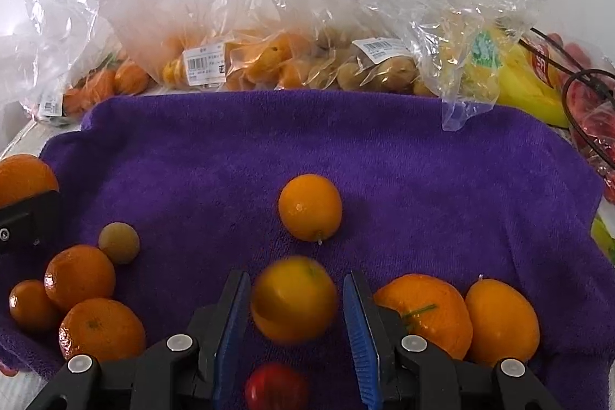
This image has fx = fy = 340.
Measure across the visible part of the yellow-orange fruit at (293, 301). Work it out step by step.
Physical size ≈ 3.3 cm
Edges: (283, 258), (304, 342)
Size in the image = √((304 - 283)² + (342 - 258)²) = 87 px
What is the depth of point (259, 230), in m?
0.183
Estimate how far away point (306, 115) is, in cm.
22.0
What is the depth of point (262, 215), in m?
0.190
